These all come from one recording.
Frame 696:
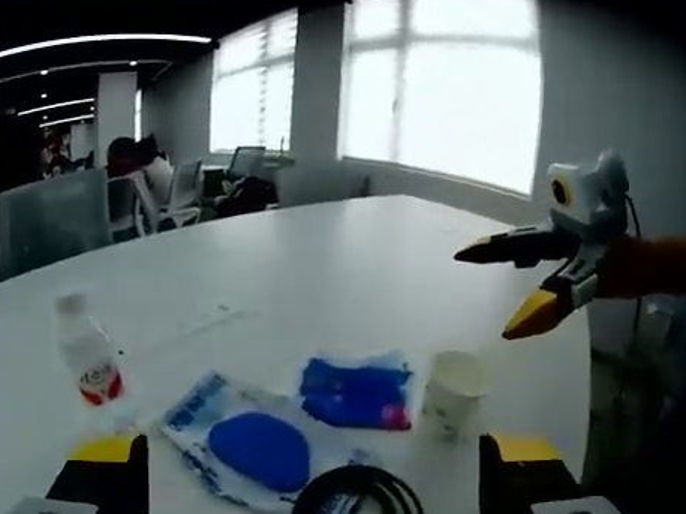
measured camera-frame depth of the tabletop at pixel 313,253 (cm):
81.2
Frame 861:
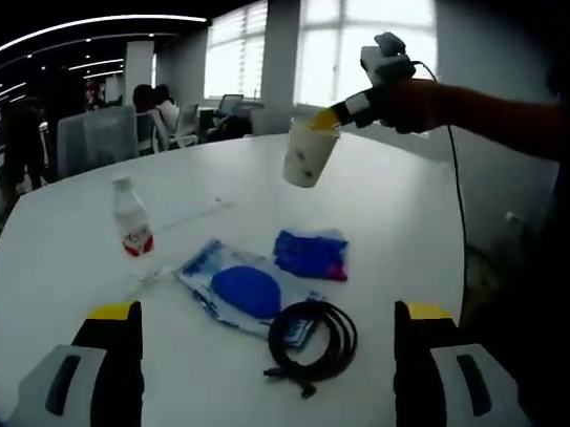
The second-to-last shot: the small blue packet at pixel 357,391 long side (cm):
12.8
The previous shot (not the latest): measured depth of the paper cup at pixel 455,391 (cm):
28.5
